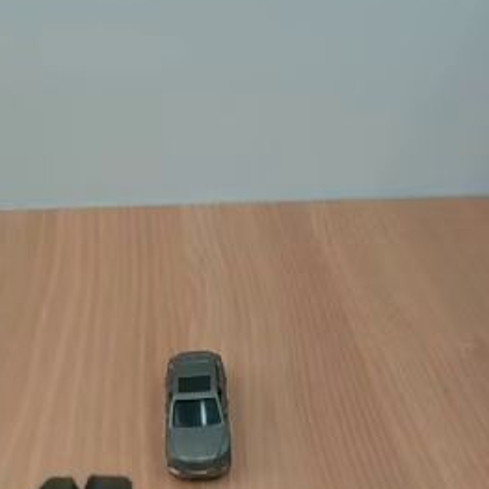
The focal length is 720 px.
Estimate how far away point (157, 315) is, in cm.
38.0
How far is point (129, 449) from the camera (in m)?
0.30
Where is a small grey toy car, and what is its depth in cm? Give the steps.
Pixel: (196, 382)
Edge pixels: (166, 415), (227, 415)
Size in pixels = 227 − 166 = 61 px
Actual size ≈ 2.5 cm
Depth = focal length × actual size / size in pixels = 720 × 2.5 / 61 = 29.5 cm
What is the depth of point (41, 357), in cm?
35.4
